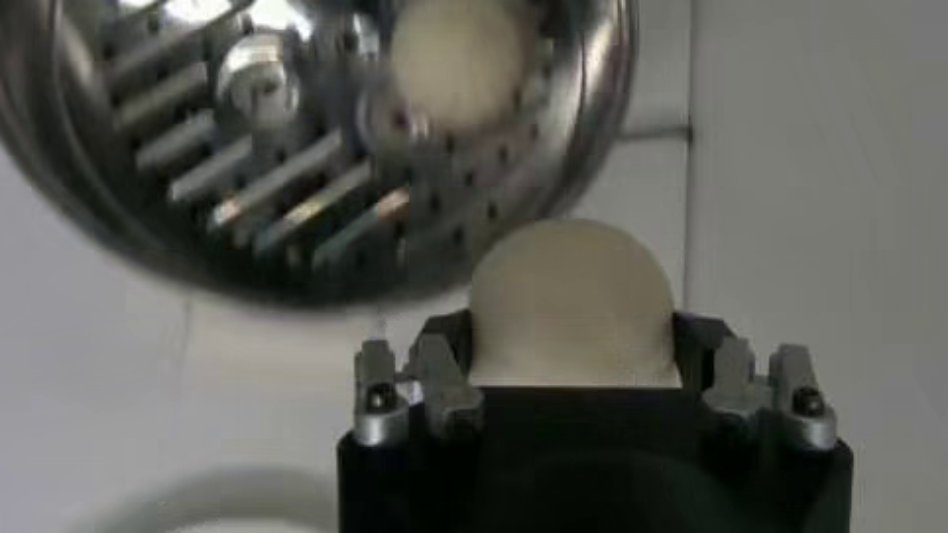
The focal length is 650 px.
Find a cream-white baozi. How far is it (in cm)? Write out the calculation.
Location: (567, 301)
Opposite edges: (471, 302), (673, 302)
Size in pixels = 673 - 471 = 202 px
Real size: about 7.1 cm
Distance = focal length * real size / size in pixels = 650 * 7.1 / 202 = 22.8 cm
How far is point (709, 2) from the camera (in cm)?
61.7
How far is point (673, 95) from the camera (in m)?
0.595
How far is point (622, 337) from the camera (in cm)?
22.1
